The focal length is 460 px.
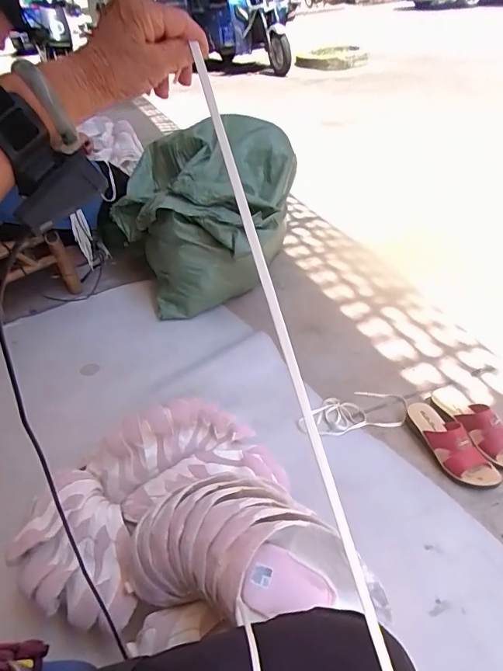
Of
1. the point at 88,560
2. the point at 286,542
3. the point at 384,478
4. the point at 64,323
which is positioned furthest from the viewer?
the point at 64,323

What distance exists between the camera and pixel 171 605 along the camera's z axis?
25.19 inches

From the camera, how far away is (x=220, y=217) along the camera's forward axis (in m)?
1.202

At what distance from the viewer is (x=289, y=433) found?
102.3 cm

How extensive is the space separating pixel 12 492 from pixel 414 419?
2.725 ft

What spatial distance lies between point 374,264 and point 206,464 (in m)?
0.979

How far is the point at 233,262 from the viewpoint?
1263mm

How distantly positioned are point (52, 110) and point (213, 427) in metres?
0.637

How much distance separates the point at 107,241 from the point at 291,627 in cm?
141.1

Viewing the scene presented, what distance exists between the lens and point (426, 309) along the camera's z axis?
1313 millimetres

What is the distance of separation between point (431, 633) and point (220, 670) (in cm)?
49.3

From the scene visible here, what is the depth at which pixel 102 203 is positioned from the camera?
1.442m

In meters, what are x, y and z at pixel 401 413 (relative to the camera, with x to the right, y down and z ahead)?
(0.345, 0.179, 1.047)

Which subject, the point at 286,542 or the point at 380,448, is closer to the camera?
the point at 286,542

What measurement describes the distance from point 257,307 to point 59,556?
0.957m

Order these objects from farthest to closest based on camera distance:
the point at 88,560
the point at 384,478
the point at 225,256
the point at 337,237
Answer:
the point at 337,237
the point at 225,256
the point at 384,478
the point at 88,560

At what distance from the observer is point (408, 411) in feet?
3.381

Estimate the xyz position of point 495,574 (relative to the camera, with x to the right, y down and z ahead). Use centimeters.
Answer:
(41.4, 40.4, 77.3)

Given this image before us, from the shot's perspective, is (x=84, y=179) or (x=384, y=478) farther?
(x=384, y=478)

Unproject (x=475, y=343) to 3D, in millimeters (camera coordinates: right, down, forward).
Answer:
(602, 22, 1228)

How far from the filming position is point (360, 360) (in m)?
1.207

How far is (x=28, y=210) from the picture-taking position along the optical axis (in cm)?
33.5
